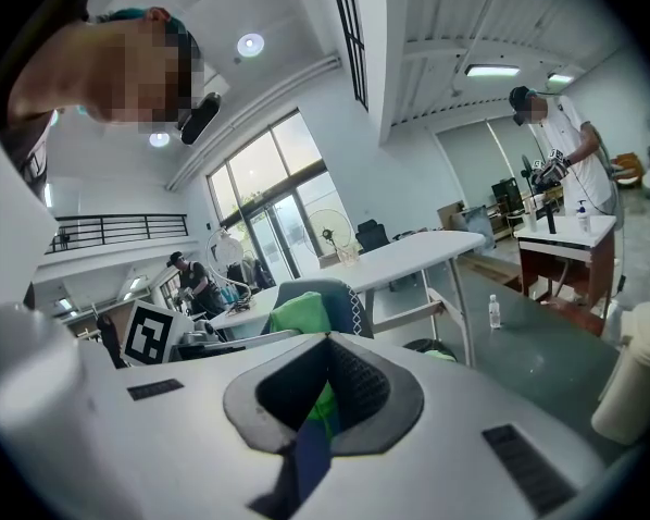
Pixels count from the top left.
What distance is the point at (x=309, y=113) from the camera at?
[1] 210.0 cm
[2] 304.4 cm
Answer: 2
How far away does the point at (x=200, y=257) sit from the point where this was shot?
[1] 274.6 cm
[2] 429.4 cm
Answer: 2
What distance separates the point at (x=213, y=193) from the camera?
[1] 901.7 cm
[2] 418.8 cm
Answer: 2
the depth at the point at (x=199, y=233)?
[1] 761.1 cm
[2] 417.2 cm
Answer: 2
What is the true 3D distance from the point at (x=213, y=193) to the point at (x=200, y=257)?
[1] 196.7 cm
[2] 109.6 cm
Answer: 1
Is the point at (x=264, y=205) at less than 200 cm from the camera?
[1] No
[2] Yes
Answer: 1
